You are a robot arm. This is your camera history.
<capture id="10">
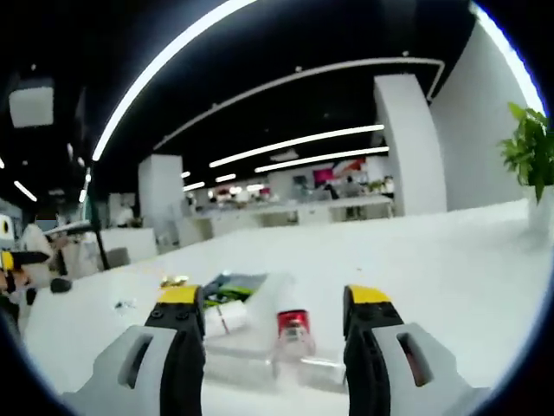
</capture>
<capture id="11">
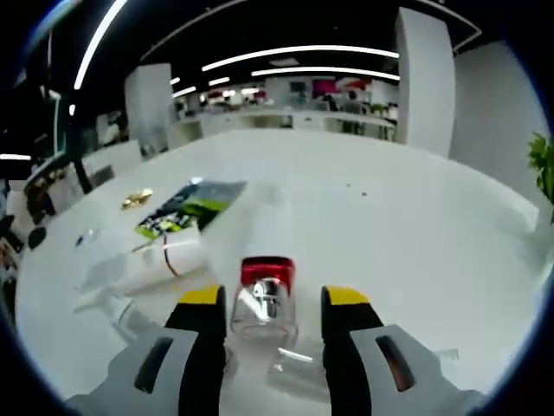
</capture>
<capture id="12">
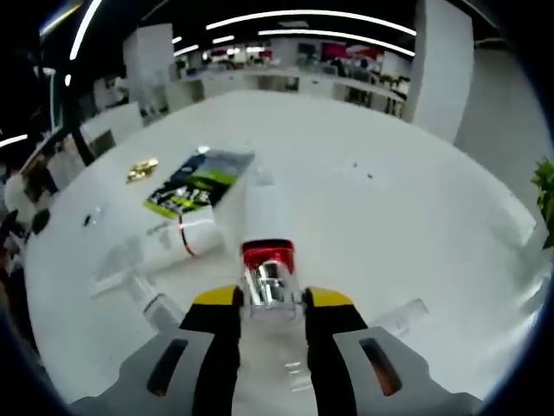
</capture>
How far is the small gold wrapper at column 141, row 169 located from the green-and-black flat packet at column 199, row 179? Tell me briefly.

About 16.1 cm.

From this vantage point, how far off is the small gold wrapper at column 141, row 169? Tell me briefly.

29.6 cm.

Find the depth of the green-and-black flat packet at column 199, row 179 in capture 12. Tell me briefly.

26.4 cm or so.

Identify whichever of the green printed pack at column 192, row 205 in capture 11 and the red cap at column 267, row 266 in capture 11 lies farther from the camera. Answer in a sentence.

That's the green printed pack.

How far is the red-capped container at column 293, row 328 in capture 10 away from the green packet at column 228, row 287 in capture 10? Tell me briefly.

Roughly 22.0 cm in a straight line.

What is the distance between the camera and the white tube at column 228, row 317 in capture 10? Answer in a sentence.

The depth is 19.7 cm.

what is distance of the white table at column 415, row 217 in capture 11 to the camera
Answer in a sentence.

Its depth is about 21.4 cm.

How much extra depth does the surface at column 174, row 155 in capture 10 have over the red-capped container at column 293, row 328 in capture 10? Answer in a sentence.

It's 413.4 cm deeper.

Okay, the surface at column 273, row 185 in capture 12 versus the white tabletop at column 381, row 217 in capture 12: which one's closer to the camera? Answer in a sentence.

The white tabletop at column 381, row 217 in capture 12 is closer to the camera.

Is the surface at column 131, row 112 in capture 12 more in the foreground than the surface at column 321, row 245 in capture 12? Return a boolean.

false

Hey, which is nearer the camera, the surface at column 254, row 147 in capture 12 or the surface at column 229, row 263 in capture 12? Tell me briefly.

Should be the surface at column 229, row 263 in capture 12.

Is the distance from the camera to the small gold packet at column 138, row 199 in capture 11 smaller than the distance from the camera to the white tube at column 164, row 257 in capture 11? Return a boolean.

false

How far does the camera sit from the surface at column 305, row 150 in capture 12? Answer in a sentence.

It's roughly 33.2 cm from the lens.

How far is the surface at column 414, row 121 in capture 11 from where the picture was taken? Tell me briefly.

About 157.0 cm.

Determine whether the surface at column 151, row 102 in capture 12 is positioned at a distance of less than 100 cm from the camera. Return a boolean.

false

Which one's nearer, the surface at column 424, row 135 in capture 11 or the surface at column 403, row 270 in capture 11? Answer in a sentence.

The nearer one is the surface at column 403, row 270 in capture 11.

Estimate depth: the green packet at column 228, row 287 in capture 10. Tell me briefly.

Around 34.4 cm.

